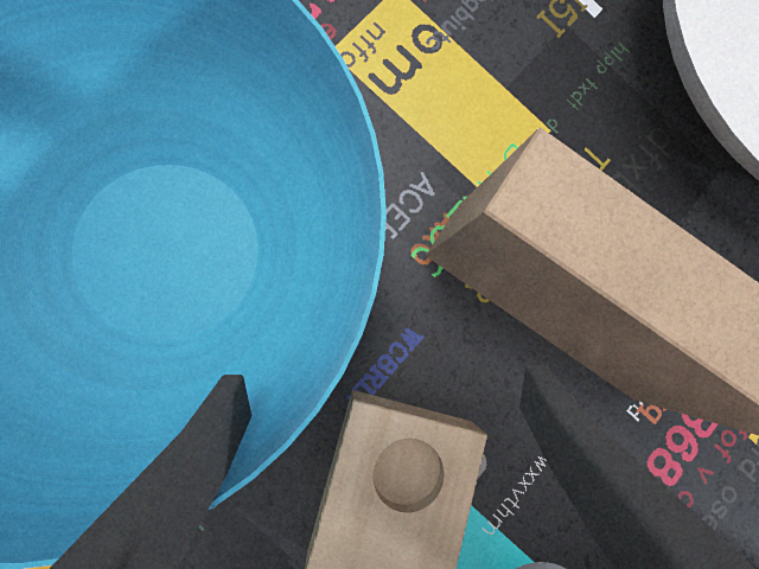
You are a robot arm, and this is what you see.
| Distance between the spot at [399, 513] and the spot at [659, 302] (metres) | 0.109 |
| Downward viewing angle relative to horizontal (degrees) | 83 |
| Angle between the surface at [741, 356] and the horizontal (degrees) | 0 |
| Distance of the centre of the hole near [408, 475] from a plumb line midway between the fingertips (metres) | 0.039 |
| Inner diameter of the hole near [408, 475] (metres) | 0.026 |
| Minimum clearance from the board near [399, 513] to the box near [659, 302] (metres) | 0.048 |
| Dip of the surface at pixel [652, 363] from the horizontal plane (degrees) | 90 |
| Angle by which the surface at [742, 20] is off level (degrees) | 0 |
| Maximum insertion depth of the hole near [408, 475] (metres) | 0.006 |
